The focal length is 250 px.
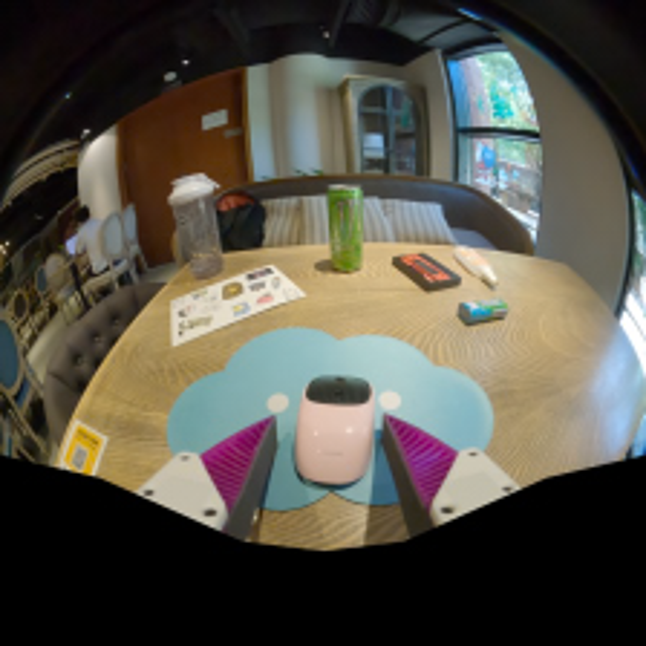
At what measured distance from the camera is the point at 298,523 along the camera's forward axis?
13.7cm

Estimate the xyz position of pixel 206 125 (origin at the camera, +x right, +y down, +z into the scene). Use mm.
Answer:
(-1365, -2292, 1978)

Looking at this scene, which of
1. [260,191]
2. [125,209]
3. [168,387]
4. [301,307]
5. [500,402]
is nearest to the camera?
[500,402]

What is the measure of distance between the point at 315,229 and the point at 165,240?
2.62 m

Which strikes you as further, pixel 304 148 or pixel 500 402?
pixel 304 148

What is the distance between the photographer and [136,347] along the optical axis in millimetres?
310

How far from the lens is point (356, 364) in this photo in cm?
26.2

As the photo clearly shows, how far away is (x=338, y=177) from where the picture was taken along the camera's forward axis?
51.96 inches

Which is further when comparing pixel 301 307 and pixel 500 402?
pixel 301 307

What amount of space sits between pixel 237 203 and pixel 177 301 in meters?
1.18

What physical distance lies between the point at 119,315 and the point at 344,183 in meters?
1.31

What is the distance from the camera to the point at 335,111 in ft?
6.54

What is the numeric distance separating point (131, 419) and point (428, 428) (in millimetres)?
312

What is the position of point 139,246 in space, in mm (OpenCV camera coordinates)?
(-2493, -1029, 2625)

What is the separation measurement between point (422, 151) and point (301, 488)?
9.520ft

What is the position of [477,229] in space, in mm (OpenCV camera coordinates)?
(915, -553, 1221)

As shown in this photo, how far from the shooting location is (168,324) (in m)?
0.35

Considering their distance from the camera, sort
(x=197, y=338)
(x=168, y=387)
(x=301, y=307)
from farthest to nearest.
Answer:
(x=301, y=307) → (x=197, y=338) → (x=168, y=387)

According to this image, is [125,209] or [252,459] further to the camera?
[125,209]

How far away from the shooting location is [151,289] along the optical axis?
2.101ft

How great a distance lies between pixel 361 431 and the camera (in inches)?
6.34

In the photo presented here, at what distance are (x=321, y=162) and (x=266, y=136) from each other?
0.70 metres

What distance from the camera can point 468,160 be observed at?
163.3 centimetres
